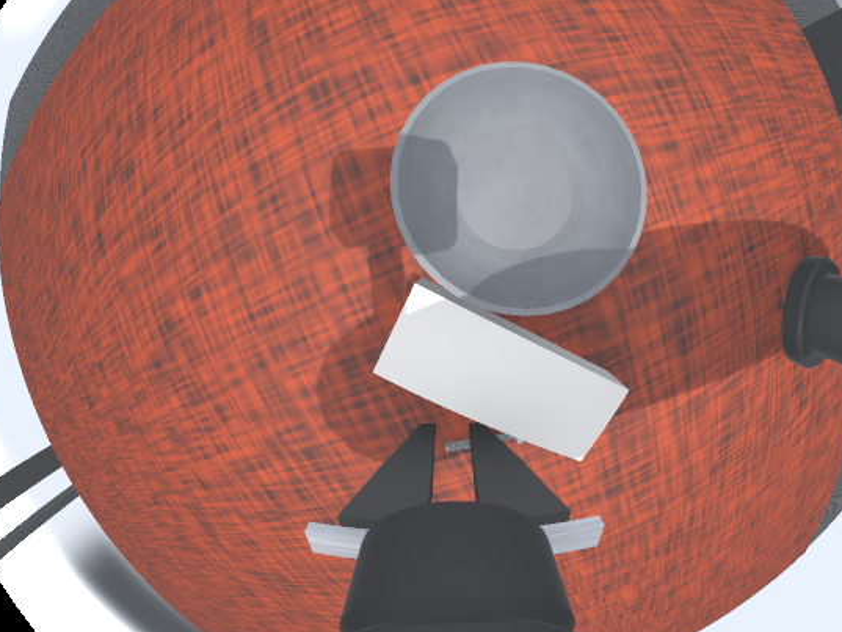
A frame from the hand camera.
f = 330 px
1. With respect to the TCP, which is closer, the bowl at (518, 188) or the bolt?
the bolt
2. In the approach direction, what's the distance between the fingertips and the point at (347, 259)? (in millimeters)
7 millimeters
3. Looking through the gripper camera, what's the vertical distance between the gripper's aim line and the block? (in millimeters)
40 millimeters up
